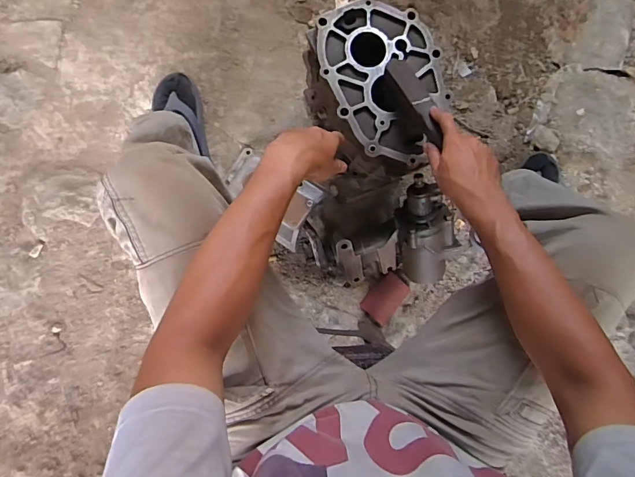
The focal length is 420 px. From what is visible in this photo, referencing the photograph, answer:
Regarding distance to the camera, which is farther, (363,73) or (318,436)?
(363,73)

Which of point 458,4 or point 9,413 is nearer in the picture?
point 9,413

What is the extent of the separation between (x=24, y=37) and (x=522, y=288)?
983 millimetres

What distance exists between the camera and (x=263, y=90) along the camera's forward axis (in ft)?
2.888

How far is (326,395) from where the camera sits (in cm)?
49.1

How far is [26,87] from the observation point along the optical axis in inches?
32.44

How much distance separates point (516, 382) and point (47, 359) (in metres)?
0.837

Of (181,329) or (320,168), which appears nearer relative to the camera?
(181,329)

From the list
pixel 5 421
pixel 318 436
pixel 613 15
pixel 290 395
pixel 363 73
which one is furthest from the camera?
pixel 613 15

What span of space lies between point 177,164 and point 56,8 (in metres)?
0.672

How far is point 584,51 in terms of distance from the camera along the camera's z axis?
2.967ft

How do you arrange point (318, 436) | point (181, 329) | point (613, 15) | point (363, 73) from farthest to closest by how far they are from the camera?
point (613, 15), point (363, 73), point (318, 436), point (181, 329)

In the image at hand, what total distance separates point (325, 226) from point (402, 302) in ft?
0.742

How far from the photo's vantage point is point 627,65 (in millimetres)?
933

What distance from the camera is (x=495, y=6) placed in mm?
915

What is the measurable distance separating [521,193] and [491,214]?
0.806ft

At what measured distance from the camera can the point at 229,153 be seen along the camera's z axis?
0.861m

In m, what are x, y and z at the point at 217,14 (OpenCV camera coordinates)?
(-0.205, -0.457, 0.862)

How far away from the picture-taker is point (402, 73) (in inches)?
24.86

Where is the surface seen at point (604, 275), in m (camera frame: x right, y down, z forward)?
(0.297, 0.038, 0.438)

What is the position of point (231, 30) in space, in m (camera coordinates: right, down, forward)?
(-0.178, -0.429, 0.871)

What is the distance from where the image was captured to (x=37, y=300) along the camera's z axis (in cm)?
83.0

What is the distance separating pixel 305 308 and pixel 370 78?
46.3cm
